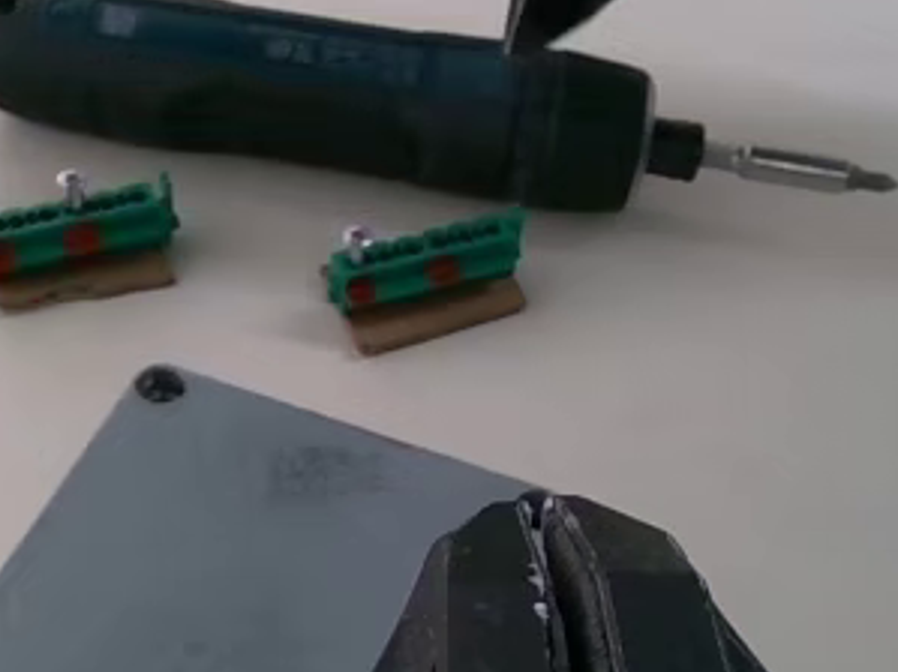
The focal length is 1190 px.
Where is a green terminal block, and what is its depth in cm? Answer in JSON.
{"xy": [379, 268], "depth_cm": 26.2}
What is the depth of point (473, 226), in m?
0.272
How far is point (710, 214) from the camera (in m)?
0.316
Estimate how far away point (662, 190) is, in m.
0.319
